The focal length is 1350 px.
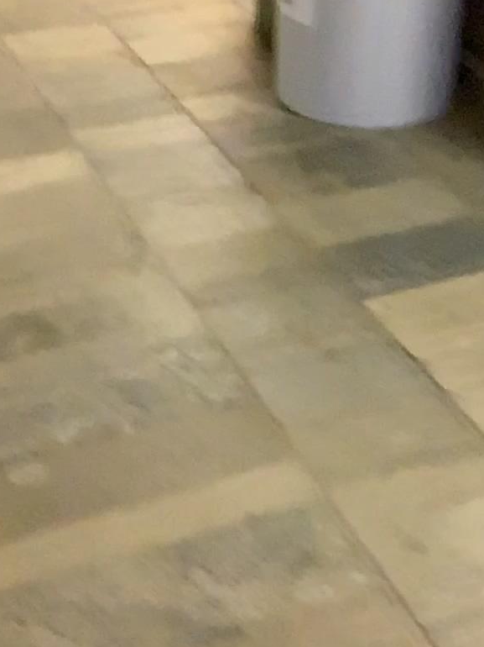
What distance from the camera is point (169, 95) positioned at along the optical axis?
10.9 ft

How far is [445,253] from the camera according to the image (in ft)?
8.88

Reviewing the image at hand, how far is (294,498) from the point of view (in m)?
2.10

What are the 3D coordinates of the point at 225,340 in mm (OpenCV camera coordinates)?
(-29, 31, 2446)

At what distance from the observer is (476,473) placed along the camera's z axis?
215 cm

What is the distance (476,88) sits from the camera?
3265 millimetres

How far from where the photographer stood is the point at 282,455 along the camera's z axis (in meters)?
2.19

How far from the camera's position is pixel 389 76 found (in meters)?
3.04

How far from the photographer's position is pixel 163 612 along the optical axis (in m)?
1.90

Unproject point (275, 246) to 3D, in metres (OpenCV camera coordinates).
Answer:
(0.07, -0.16, 2.72)

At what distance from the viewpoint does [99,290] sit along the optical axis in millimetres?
2574
